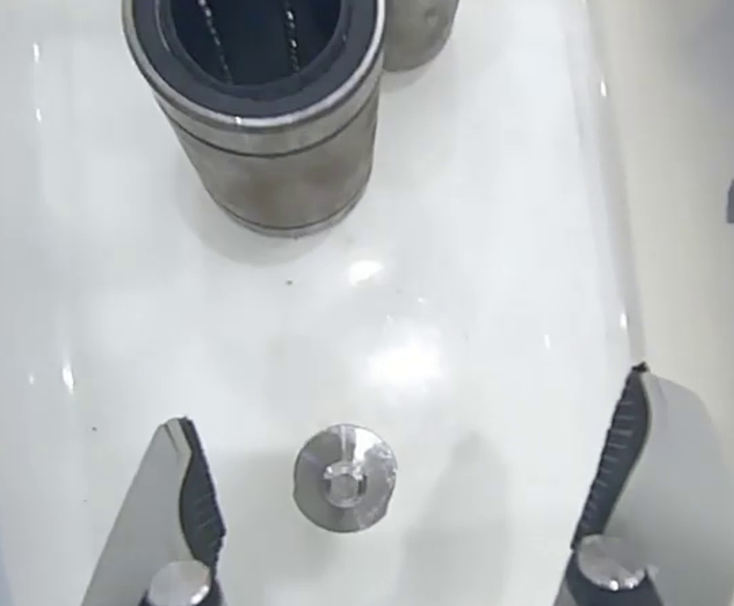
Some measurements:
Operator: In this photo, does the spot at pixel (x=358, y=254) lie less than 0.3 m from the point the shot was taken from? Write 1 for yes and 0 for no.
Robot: 1
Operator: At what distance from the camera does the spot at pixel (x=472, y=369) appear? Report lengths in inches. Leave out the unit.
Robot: 7.7
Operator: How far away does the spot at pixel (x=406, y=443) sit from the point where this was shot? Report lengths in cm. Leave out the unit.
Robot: 19.1
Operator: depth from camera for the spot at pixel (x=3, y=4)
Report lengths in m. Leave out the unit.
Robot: 0.212
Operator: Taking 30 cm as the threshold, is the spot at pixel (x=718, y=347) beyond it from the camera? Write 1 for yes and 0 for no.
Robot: 0
